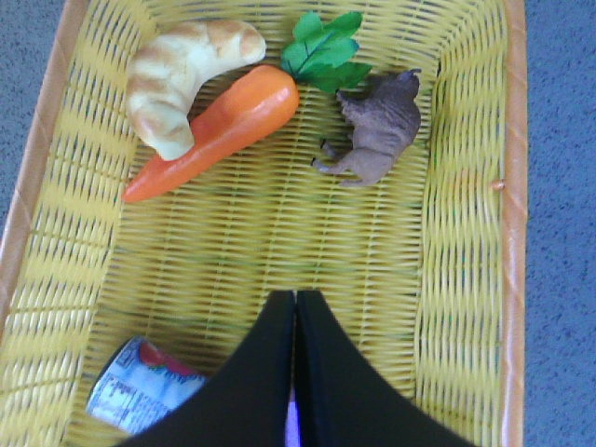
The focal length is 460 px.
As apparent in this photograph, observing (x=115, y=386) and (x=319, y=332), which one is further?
(x=115, y=386)

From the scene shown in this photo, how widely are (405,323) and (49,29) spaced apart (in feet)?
1.125

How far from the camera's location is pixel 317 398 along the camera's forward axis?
6.9 cm

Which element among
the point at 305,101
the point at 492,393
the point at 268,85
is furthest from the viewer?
the point at 305,101

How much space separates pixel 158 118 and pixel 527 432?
0.315 meters

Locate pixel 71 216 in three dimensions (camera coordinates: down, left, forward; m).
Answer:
(0.002, 0.139, 0.288)

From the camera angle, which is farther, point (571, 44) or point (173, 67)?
point (571, 44)

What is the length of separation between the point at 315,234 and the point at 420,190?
0.083 metres

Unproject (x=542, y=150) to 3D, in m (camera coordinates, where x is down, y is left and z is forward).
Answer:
(-0.046, -0.184, 0.345)

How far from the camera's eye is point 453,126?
1.057 ft

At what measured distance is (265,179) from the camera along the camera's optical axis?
0.331 metres

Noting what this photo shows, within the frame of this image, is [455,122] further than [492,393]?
Yes

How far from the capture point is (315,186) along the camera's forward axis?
33.0 centimetres

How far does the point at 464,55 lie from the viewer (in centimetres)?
32.9

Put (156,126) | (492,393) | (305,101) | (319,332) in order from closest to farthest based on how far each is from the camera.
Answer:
1. (319,332)
2. (492,393)
3. (156,126)
4. (305,101)

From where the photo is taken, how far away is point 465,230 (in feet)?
0.966

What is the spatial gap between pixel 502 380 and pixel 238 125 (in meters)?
0.218

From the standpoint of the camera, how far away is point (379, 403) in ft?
0.218

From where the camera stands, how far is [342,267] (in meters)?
0.318

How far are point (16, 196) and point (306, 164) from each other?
0.599ft

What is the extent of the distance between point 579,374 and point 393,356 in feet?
0.426

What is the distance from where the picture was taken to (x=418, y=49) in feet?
1.124

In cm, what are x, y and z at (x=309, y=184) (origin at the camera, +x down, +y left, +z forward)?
(-2.0, -1.1, 33.0)
